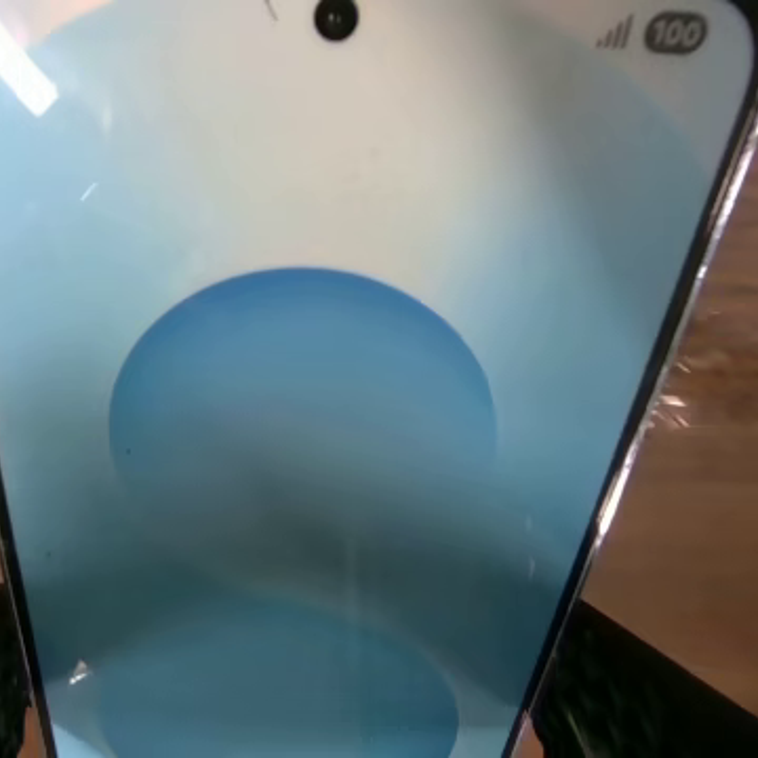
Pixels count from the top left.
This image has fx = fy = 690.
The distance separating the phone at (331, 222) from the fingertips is 0.059 m.
